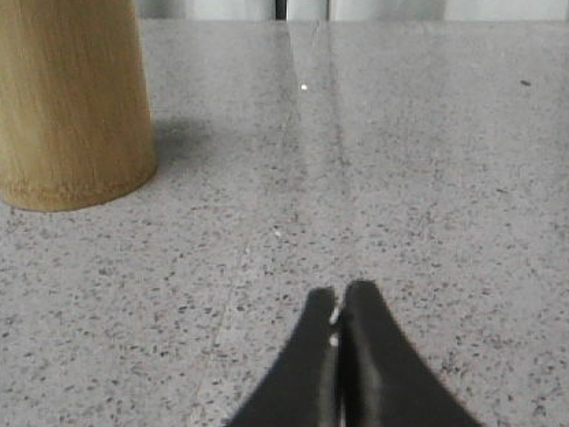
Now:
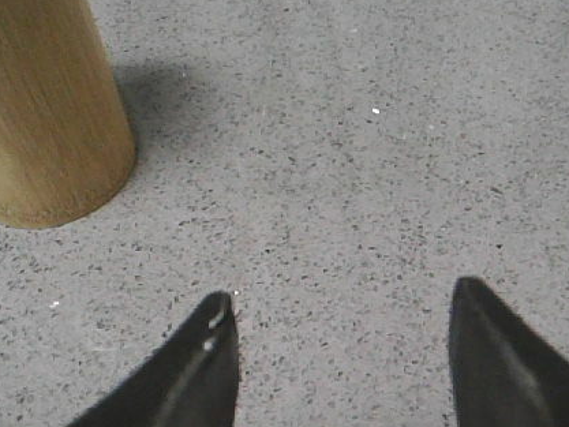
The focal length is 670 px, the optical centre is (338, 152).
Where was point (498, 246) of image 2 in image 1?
[507, 224]
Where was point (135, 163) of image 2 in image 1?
[154, 172]
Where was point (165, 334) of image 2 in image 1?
[167, 279]
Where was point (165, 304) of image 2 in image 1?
[170, 259]
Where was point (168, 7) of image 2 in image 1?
[197, 90]
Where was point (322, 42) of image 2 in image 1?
[335, 109]
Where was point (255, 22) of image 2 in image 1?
[275, 98]
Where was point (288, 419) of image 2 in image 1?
hidden
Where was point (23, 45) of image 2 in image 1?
out of view
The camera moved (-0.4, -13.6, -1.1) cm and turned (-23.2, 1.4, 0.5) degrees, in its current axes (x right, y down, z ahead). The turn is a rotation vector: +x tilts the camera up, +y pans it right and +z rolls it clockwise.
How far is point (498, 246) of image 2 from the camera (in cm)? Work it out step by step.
In image 1: (507, 224)
Lens distortion: small
With the camera's turn undone = (507, 224) rotated by (23.2, -1.4, -0.5) degrees = (495, -55)
Disparity in y = -55 - 246 = -301 px
Pixels from centre = -55 - 152 = -207 px
Depth = (focal length · move down - pixels from centre · move ahead) / disparity = (670 · (-13.6) - (-207) · (-1.1)) / (-301) = (-9112 - 227.7) / (-301) = -9339.7 / (-301) = 31.0 cm
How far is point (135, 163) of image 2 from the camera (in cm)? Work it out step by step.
In image 1: (154, 172)
Lens distortion: small
With the camera's turn undone = (154, 172) rotated by (23.2, -1.4, -0.5) degrees = (121, -111)
Disparity in y = -111 - 163 = -274 px
Pixels from centre = -111 - 152 = -263 px
Depth = (focal length · move down - pixels from centre · move ahead) / disparity = (670 · (-13.6) - (-263) · (-1.1)) / (-274) = (-9112 - 289.3) / (-274) = -9401.3 / (-274) = 34.3 cm
